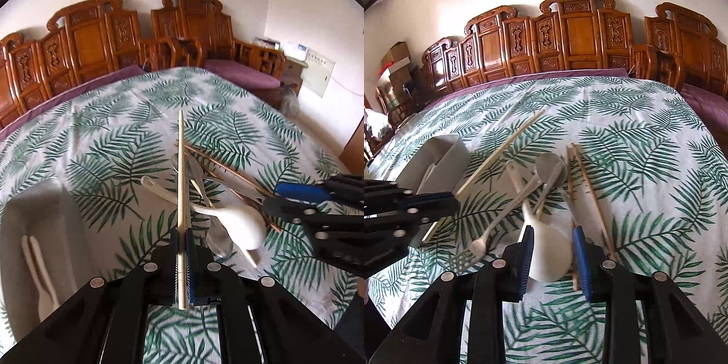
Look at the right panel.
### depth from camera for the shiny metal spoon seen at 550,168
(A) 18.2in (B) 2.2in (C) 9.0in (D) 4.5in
(C)

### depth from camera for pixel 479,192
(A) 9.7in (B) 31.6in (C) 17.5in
(A)

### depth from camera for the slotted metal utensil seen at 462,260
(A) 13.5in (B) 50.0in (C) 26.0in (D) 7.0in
(D)

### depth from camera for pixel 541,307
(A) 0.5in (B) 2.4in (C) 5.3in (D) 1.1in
(C)

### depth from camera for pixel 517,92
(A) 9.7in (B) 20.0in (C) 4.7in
(B)

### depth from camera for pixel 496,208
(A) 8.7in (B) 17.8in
(A)

